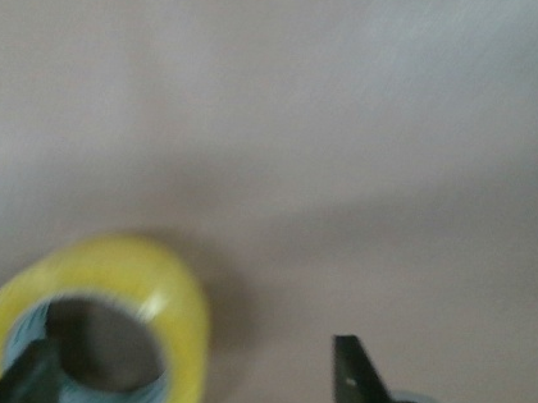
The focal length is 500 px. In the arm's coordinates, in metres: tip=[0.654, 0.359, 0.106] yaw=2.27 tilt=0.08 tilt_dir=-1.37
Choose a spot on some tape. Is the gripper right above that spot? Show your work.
Tape: at (158, 300)
Going straight down, the gripper lands at: (221, 266)
Gap right in the picture ≈ -0.024 m
Gap up in the picture ≈ -0.002 m
Picture right, in the arm's axes = (cos(yaw), sin(yaw)) = (cos(2.27), sin(2.27)) = (-0.644, 0.765)
Picture up, in the arm's axes = (-sin(yaw), cos(yaw)) = (-0.765, -0.644)
Move = gap right × picture right + gap up × picture up = -0.024 × (-0.644, 0.765) + (-0.002) × (-0.765, -0.644) = (0.017, -0.017) m
Target = tip + move = (0.654, 0.359) + (0.017, -0.017) = (0.671, 0.342) m
Distance to move = √(0.017² + (-0.017)²) = 0.024 m
Lined up (within 0.02 m)? 0.024 ≥ 0.02, so no
